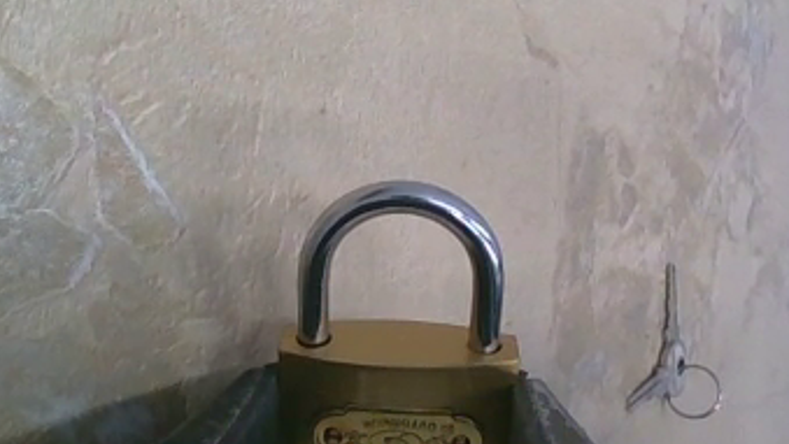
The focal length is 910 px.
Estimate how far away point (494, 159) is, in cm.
21.0
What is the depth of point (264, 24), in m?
0.147
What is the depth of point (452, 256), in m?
0.199
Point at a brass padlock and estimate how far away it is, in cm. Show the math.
Position in the image: (394, 407)
Endpoints: (280, 349), (517, 349)
Size in the image = 517 - 280 = 237 px
True size ≈ 3.7 cm
Depth = focal length · true size / size in the image = 910 · 3.7 / 237 = 14.2 cm
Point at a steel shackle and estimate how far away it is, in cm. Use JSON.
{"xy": [410, 198], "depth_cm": 13.4}
